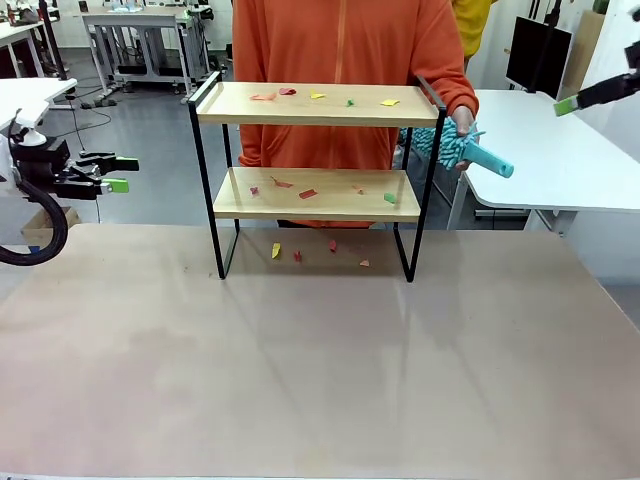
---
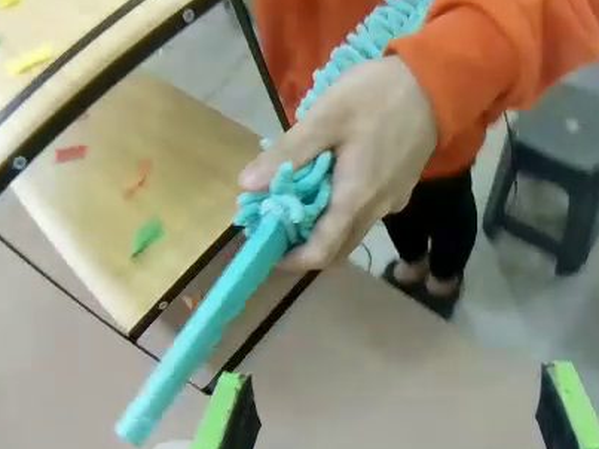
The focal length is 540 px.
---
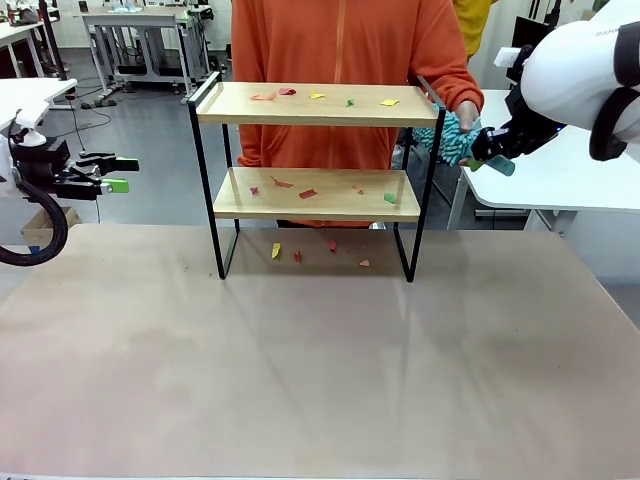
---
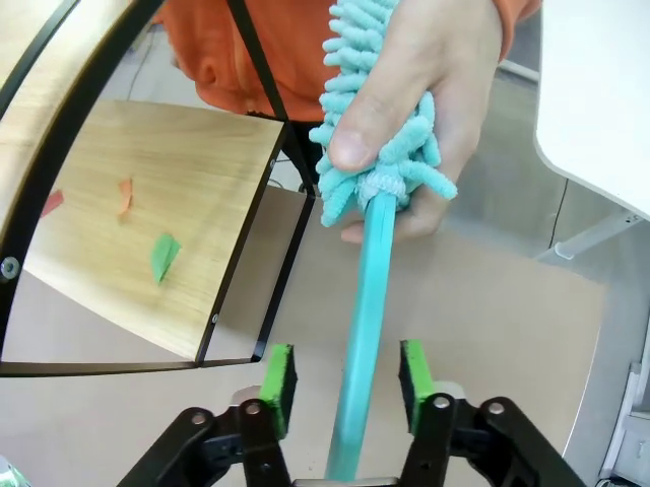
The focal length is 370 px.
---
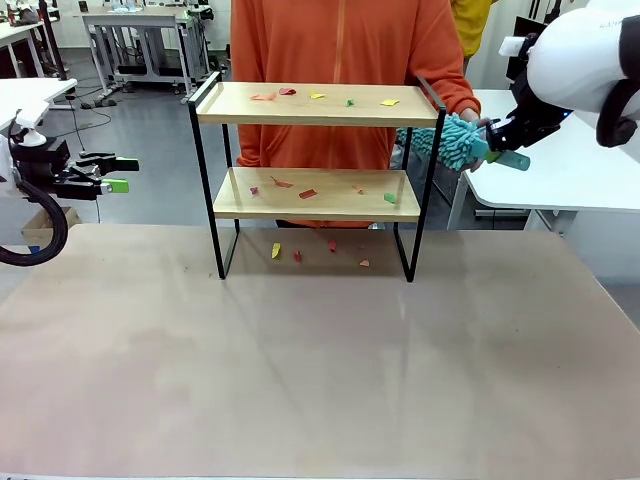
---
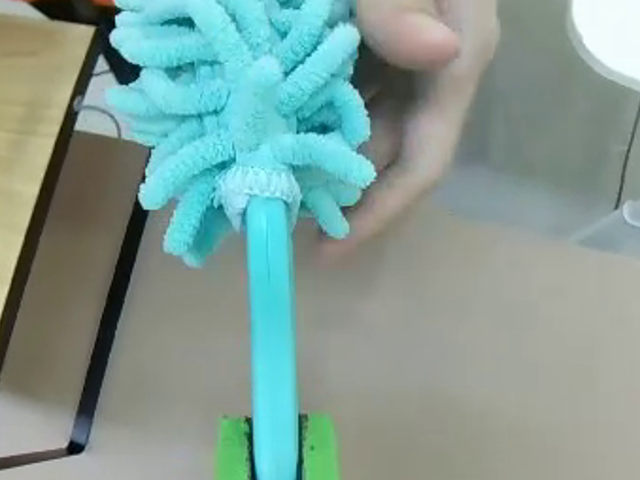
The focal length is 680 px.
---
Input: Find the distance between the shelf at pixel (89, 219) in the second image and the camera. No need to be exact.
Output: 19 in.
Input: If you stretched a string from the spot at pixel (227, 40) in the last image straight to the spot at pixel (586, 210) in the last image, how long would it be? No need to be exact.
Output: I get 52 in.
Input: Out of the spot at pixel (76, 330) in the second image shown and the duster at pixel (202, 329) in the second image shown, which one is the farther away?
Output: The spot at pixel (76, 330) in the second image shown, I'd say.
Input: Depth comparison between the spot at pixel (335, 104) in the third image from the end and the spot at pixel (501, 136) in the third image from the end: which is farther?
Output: I'd go with the spot at pixel (501, 136) in the third image from the end.
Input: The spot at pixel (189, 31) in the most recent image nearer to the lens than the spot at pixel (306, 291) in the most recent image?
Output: yes
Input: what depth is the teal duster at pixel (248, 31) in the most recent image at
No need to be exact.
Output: It's about 6 in away.
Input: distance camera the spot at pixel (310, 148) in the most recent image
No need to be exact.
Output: Estimated at 6 in.
